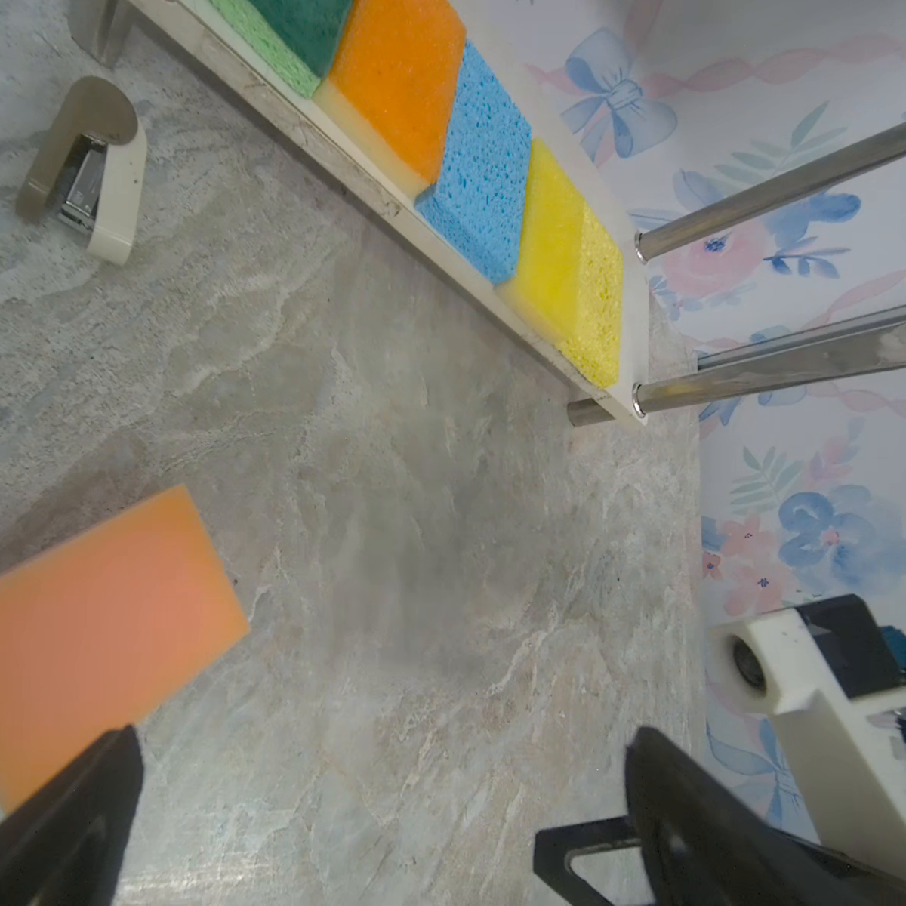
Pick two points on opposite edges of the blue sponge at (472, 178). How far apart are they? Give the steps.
Real size ≈ 12.5 cm
Opposite edges: (463, 256), (486, 64)
Size in pixels = √((486 − 463)² + (256 − 64)²) = 193 px
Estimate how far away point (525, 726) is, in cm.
41.0
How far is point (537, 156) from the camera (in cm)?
35.1
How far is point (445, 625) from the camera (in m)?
0.36
